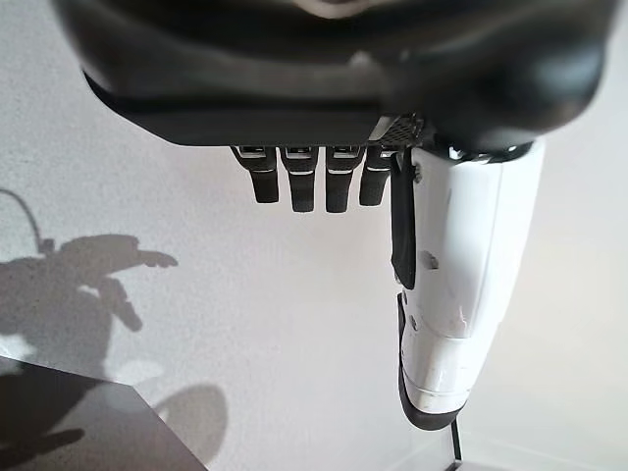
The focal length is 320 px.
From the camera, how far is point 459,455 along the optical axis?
1.297 meters

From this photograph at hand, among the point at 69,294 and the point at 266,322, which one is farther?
the point at 266,322

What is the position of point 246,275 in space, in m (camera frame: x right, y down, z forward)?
(-0.165, 0.098, 0.695)

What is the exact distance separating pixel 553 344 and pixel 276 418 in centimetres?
97.4

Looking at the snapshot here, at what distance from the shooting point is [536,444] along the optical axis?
115.4 centimetres

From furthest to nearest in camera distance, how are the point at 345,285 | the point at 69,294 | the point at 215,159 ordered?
the point at 345,285, the point at 215,159, the point at 69,294

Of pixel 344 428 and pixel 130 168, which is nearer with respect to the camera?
pixel 130 168

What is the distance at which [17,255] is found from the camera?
0.421 metres

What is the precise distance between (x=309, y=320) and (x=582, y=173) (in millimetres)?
948

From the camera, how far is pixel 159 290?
1.812 ft

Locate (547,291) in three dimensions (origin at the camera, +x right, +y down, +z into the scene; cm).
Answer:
(75.6, 20.7, 107.2)

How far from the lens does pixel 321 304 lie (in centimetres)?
85.9

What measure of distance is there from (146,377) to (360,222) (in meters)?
0.711

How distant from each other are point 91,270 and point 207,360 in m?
0.256

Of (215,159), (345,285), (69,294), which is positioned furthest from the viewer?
(345,285)

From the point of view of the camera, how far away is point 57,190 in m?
0.465

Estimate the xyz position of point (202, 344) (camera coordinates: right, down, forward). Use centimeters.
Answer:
(-22.5, 21.4, 59.7)

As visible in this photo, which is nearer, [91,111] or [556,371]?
[91,111]

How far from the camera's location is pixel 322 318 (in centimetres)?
85.5

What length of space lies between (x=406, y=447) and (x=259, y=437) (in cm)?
63.5

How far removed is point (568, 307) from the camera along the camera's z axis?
1.053 m

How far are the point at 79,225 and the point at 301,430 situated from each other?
0.624 m

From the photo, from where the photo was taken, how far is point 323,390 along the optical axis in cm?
81.3
